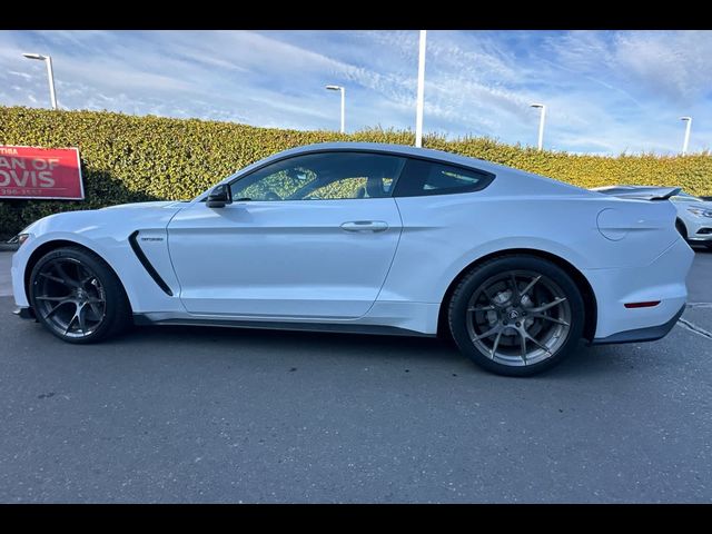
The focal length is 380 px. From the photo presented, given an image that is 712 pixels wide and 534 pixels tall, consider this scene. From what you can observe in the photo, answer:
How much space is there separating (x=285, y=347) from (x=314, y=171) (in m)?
1.34

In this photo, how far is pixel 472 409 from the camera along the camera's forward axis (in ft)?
7.07

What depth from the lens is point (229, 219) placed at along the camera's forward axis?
2607mm

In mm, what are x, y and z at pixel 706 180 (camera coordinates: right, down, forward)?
(11476, -2819, 12375)

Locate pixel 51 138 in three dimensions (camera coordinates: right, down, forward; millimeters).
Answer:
(-5929, -2504, 7375)

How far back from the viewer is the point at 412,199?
8.29 feet

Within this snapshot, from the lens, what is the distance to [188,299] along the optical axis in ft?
8.95

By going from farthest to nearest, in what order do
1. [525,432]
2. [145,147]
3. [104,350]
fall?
[145,147] > [104,350] > [525,432]

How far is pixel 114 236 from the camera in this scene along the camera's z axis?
8.99ft

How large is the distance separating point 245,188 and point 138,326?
1653mm

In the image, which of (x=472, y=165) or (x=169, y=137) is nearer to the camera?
(x=472, y=165)

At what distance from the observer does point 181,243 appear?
2.66 metres

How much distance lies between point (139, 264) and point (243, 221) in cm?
85

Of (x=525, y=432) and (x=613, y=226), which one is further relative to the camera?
(x=613, y=226)

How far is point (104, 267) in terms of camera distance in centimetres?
278

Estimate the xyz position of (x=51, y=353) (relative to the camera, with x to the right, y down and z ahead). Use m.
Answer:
(-2.22, 0.63, 2.77)

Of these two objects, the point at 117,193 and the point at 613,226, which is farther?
the point at 117,193

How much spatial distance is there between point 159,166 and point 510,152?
8.83 m

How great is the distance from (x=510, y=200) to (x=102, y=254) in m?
2.87

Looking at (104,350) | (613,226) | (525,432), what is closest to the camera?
(525,432)

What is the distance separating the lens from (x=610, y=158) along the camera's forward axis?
40.1ft

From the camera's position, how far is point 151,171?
795 centimetres

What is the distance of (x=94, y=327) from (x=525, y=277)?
3.13 metres
